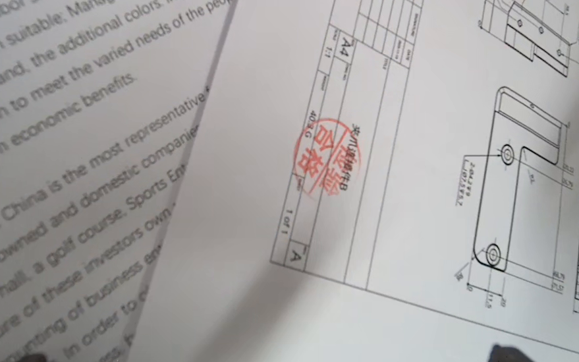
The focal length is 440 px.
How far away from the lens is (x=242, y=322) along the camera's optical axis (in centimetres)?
11.8

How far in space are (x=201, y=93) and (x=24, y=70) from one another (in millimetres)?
40

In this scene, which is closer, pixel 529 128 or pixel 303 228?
pixel 303 228

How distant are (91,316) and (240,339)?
0.122 feet

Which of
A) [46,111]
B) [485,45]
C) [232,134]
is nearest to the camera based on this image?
[46,111]

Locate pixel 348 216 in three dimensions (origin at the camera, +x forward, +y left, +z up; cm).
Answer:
(13.4, -1.7, -0.9)

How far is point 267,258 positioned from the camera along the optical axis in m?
0.122

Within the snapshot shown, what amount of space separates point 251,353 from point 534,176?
4.97 inches

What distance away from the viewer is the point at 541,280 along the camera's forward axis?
17.7cm

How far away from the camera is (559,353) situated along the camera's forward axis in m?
0.181

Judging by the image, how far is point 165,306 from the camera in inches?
4.27

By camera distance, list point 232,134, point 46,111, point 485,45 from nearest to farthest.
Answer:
1. point 46,111
2. point 232,134
3. point 485,45

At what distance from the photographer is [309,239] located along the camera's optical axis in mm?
128

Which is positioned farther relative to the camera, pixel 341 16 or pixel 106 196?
pixel 341 16

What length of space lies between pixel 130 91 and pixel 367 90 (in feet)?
0.235

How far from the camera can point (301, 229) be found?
0.127 metres

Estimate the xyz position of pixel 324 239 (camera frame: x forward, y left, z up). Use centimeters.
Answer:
(13.0, -0.9, -1.5)

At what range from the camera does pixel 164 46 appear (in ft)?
0.351

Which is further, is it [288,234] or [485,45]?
[485,45]

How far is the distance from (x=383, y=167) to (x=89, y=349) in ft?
0.302

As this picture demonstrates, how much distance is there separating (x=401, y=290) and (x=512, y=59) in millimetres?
96

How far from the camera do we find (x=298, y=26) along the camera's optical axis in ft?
0.412

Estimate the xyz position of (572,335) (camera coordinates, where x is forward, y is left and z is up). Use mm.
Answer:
(186, -109, -54)
